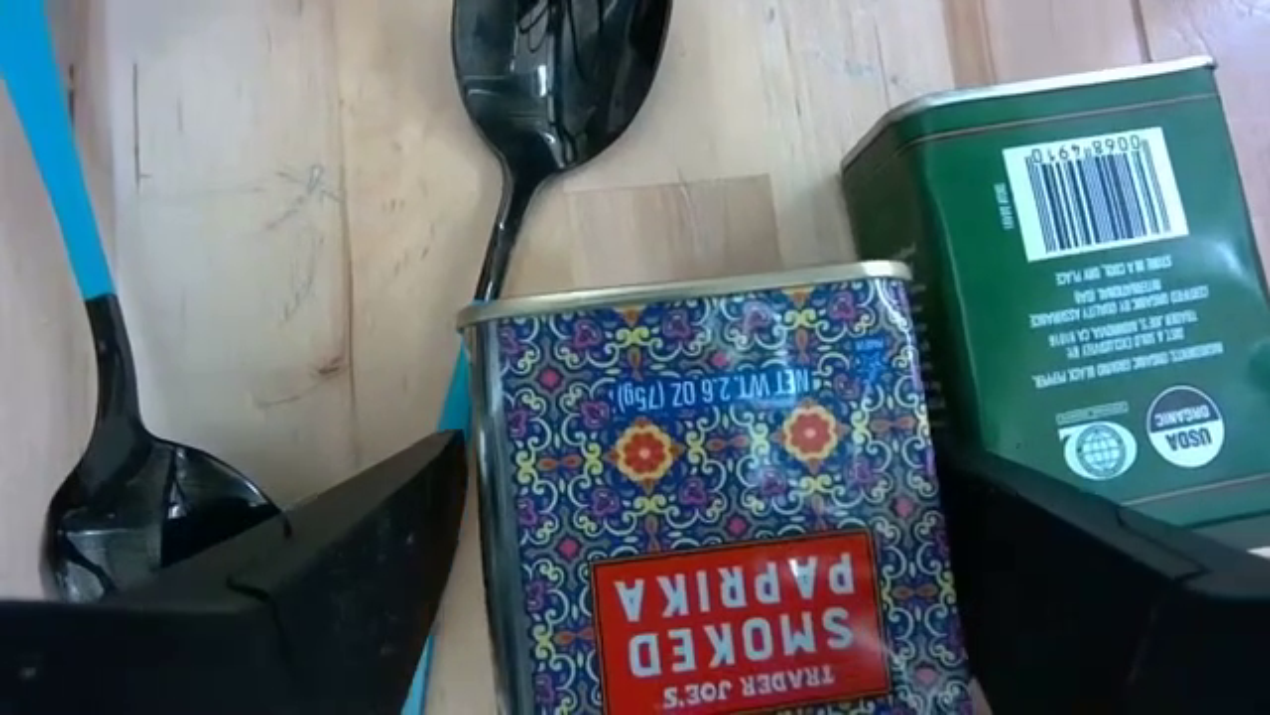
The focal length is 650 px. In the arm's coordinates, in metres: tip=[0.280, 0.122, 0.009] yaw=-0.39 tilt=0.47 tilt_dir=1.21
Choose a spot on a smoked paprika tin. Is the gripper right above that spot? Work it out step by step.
Smoked paprika tin: at (739, 499)
Going straight down, the gripper lands at: (694, 470)
Error right in the picture ≈ 0.003 m
Error up in the picture ≈ -0.003 m
Picture right, in the arm's axes = (cos(yaw), sin(yaw)) = (cos(-0.39), sin(-0.39)) = (0.925, -0.380)
Picture up, in the arm's axes = (-sin(yaw), cos(yaw)) = (0.380, 0.925)
Move = error right × picture right + error up × picture up = 0.003 × (0.925, -0.380) + (-0.003) × (0.380, 0.925) = (0.002, -0.004) m
New position = tip + move = (0.280, 0.122) + (0.002, -0.004) = (0.282, 0.118) m
Distance to move = √(0.002² + (-0.004)²) = 0.004 m
Lined up (within 0.02 m)? 0.004 < 0.02, so yes
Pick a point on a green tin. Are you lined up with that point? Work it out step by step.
Green tin: at (1052, 261)
Going straight down, the gripper lands at: (694, 470)
Error right in the picture ≈ 0.051 m
Error up in the picture ≈ 0.031 m
Picture right, in the arm's axes = (cos(yaw), sin(yaw)) = (cos(-0.39), sin(-0.39)) = (0.925, -0.380)
Picture up, in the arm's axes = (-sin(yaw), cos(yaw)) = (0.380, 0.925)
Move = error right × picture right + error up × picture up = 0.051 × (0.925, -0.380) + 0.031 × (0.380, 0.925) = (0.059, 0.009) m
New position = tip + move = (0.280, 0.122) + (0.059, 0.009) = (0.339, 0.131) m
Distance to move = √(0.059² + 0.009²) = 0.060 m
Lined up (within 0.02 m)? 0.060 ≥ 0.02, so no
